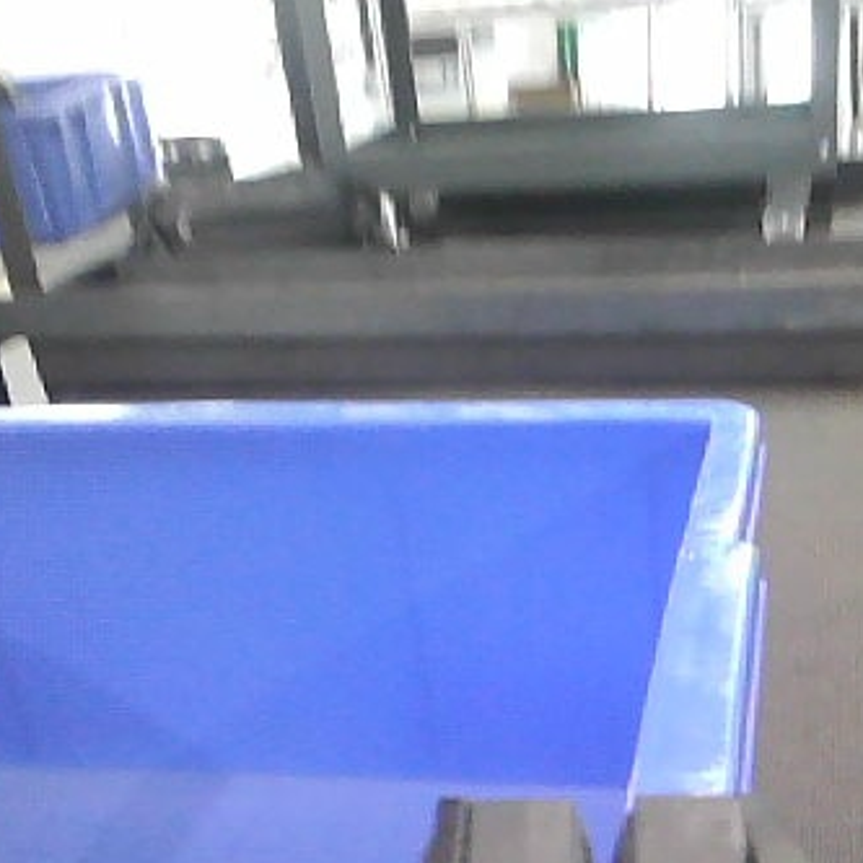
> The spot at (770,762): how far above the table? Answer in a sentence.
Its height is 0.0 in.
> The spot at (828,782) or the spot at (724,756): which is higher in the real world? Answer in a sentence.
The spot at (724,756) is higher.
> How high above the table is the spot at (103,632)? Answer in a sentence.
It's 2.9 in up.
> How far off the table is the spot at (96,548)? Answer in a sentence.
It's 4.5 in up.
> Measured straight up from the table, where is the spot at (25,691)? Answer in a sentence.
It's 1.7 in up.
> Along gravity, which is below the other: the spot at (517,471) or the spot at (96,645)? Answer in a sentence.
It's the spot at (96,645).
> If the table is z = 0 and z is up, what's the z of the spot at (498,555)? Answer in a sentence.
It's 4.5 in up.
